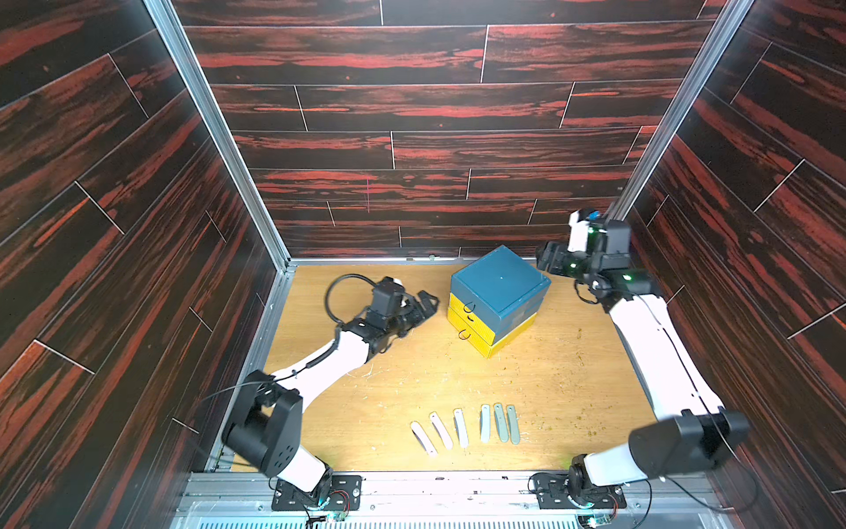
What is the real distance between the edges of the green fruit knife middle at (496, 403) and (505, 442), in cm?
9.8
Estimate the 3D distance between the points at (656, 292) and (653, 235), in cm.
54.4
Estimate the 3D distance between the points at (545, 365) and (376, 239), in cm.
71.4
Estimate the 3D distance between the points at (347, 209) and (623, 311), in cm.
84.6
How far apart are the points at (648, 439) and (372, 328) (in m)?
0.481
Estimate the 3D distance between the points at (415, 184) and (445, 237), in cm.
24.7
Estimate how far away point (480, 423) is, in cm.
85.3
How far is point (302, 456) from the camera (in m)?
0.558
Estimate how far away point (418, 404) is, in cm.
89.2
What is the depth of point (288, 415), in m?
0.432
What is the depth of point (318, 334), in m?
1.027
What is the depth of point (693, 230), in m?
0.791
